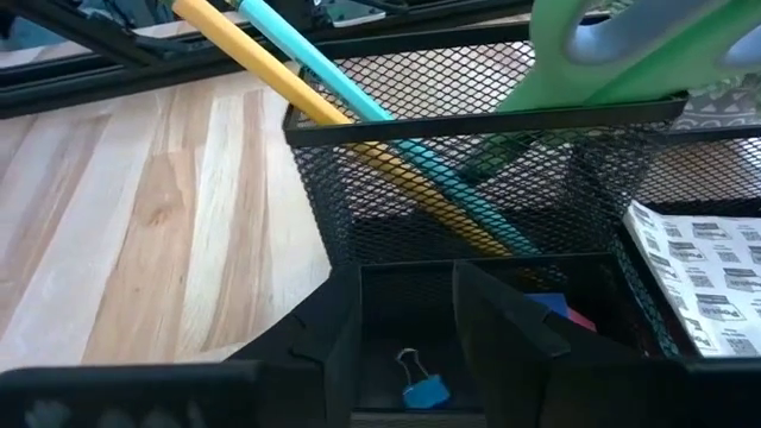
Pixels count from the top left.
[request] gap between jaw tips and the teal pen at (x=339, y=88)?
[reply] 5.9 cm
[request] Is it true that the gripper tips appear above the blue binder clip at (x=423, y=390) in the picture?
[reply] yes
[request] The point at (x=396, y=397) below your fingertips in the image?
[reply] yes
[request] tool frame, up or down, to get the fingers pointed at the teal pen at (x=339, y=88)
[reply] up
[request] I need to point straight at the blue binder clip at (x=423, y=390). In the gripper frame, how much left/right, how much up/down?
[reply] 0.6 cm right, then 5.5 cm down
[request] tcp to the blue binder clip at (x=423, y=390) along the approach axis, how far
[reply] 1.3 cm
